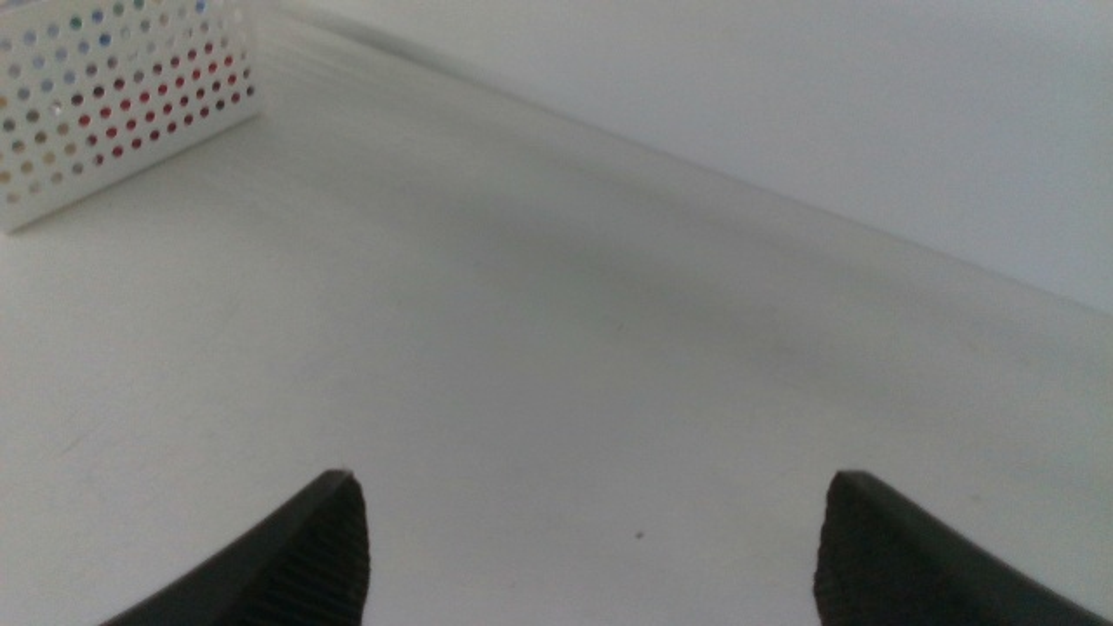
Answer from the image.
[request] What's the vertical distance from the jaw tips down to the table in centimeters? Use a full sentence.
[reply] The fingertips are 25.9 cm off the table.
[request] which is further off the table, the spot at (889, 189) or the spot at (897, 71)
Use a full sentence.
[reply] The one that's higher is the spot at (897, 71).
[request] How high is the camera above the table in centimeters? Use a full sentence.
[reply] The camera is 36.3 cm above the table.
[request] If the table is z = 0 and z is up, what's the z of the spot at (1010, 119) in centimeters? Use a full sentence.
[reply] The spot at (1010, 119) is 11.0 cm above the table.
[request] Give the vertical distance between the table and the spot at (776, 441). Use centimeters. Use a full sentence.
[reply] The spot at (776, 441) is 0.0 cm above the table.
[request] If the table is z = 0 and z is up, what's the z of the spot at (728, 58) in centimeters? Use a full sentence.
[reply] The spot at (728, 58) is 9.3 cm above the table.
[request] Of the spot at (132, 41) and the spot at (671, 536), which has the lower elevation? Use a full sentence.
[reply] Of the spot at (132, 41) and the spot at (671, 536), the spot at (671, 536) is lower.
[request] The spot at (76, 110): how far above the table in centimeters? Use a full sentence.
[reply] The spot at (76, 110) is 7.4 cm above the table.
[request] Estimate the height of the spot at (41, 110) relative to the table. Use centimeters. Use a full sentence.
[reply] The spot at (41, 110) is 8.4 cm above the table.
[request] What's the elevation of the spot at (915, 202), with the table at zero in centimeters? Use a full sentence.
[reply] Relative to the table, the height of the spot at (915, 202) is 2.9 cm.
